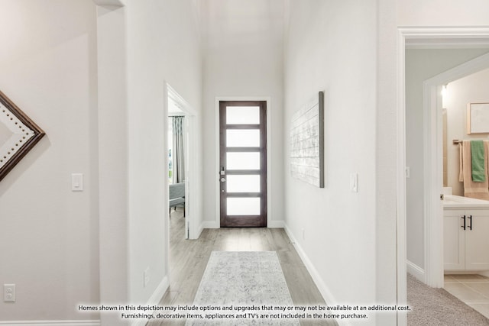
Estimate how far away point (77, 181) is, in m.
2.037
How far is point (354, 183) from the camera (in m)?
1.904
